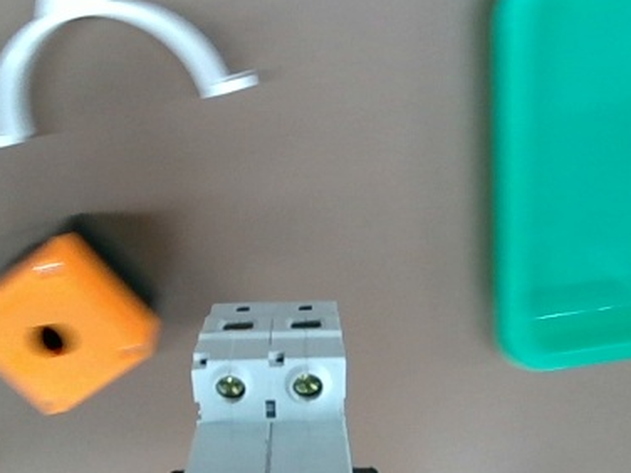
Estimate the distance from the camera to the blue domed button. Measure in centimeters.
Not in the image.
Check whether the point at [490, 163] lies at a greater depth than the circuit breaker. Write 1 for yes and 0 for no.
1
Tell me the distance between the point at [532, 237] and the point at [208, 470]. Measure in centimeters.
33.3 cm.
